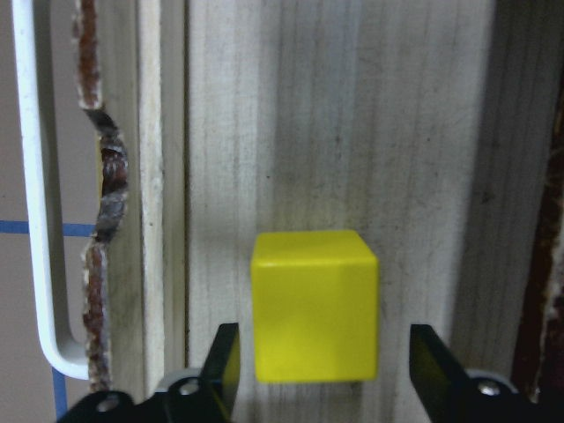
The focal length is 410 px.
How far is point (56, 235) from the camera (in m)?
0.165
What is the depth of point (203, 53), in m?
0.180
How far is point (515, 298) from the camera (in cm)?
20.8
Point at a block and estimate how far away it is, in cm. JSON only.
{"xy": [314, 279], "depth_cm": 15.4}
